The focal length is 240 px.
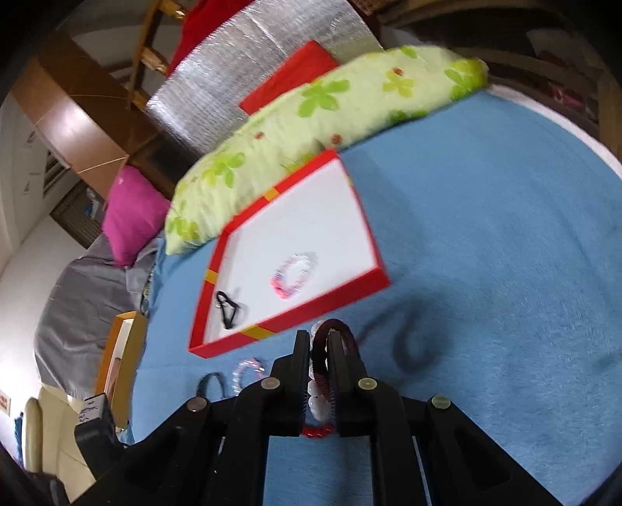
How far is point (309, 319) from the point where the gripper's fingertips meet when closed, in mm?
92

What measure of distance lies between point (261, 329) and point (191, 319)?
243 millimetres

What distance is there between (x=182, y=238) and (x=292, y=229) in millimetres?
360

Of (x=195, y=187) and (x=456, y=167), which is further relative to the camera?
(x=195, y=187)

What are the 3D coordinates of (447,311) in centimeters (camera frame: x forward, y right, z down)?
(15.3, 9.6, 2.7)

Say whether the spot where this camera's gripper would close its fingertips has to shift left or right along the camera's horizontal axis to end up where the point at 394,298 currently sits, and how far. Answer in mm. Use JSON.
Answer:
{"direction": "right", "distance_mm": 63}

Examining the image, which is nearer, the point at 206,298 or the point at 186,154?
the point at 206,298

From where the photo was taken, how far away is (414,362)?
14.8 cm

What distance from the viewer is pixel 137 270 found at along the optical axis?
723mm

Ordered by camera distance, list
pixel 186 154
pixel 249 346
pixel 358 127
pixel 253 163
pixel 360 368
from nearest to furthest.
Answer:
pixel 360 368, pixel 249 346, pixel 358 127, pixel 253 163, pixel 186 154

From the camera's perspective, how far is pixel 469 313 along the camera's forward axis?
0.466 feet

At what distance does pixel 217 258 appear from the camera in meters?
0.41

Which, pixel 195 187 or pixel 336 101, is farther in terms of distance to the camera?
pixel 195 187

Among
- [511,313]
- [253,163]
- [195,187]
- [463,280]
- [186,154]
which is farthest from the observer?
[186,154]

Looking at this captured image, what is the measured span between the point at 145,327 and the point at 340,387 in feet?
2.43

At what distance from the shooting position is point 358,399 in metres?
0.07

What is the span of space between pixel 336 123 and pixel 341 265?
25.4 centimetres

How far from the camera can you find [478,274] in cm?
15.2

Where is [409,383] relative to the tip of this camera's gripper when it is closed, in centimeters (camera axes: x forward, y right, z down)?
(1.3, 6.3, 3.8)

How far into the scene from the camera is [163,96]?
2.245 ft

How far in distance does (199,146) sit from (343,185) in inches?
39.49

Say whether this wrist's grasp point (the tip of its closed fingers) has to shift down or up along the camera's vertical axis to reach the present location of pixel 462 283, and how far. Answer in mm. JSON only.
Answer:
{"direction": "up", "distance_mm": 30}

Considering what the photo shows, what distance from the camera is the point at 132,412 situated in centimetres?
40.7

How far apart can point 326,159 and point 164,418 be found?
52.8 centimetres

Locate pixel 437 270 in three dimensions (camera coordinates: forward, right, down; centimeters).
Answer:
(17.6, 9.9, -0.3)

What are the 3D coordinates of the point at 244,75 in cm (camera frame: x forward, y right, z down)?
(69.1, -29.0, -80.9)

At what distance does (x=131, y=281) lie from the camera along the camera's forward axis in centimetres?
70.8
